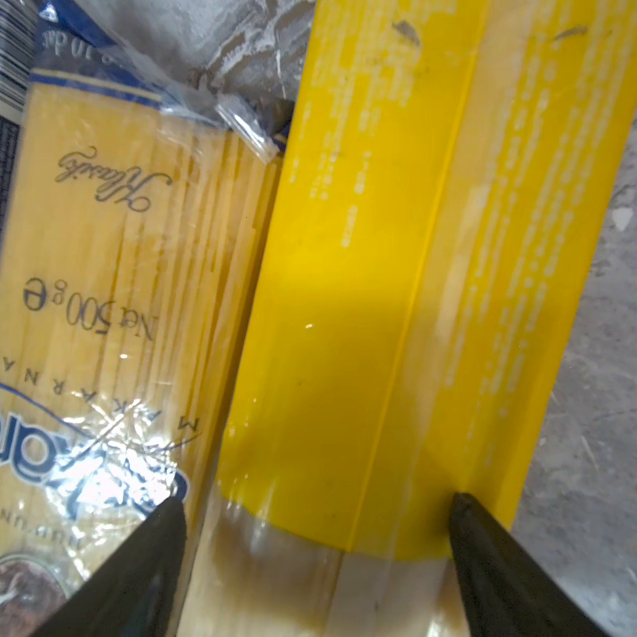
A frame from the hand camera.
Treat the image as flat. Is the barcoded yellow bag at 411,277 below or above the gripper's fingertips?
above

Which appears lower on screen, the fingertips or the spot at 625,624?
the spot at 625,624

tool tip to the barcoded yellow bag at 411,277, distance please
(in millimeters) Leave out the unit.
64

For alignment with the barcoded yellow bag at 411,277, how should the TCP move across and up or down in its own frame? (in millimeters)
right by 24, up by 56

